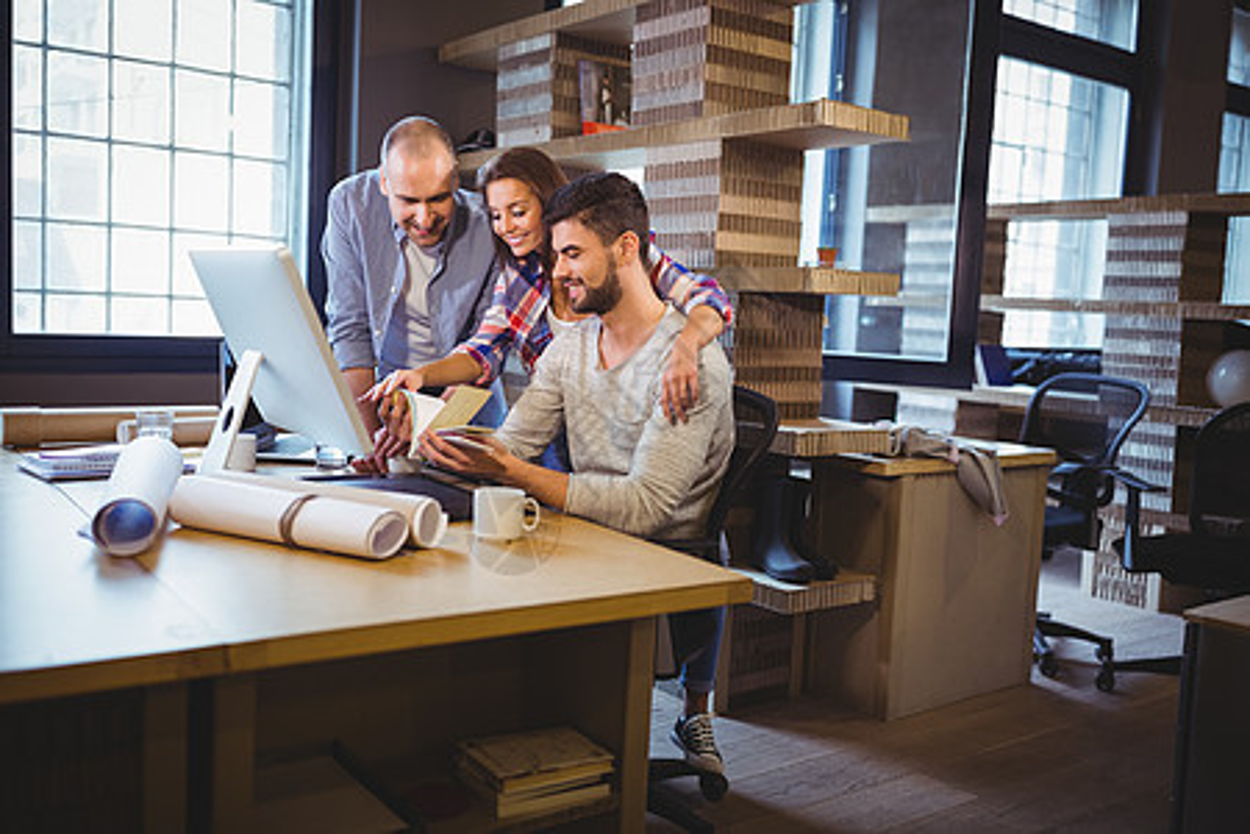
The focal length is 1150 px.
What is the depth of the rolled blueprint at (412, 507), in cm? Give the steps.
Endpoints: (227, 470), (439, 545)
True span ≈ 31.9 cm
Span in pixels = √((439 - 227)² + (545 - 470)²) = 225 px
Distance = focal length · true span / span in pixels = 1150 · 31.9 / 225 = 163.0 cm
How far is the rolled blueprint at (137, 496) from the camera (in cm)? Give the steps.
Endpoints: (163, 437), (114, 556)
True span ≈ 17.5 cm
Span in pixels = √((163 - 114)² + (556 - 437)²) = 129 px
Distance = focal length · true span / span in pixels = 1150 · 17.5 / 129 = 156.0 cm
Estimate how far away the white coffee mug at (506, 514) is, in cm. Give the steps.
Endpoints: (472, 514), (540, 514)
True span ≈ 10.3 cm
Span in pixels = 540 - 472 = 68 px
Distance = focal length · true span / span in pixels = 1150 · 10.3 / 68 = 174.2 cm
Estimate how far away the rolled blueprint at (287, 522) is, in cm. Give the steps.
Endpoints: (172, 496), (408, 540)
True span ≈ 33.6 cm
Span in pixels = √((408 - 172)² + (540 - 496)²) = 240 px
Distance = focal length · true span / span in pixels = 1150 · 33.6 / 240 = 161.0 cm
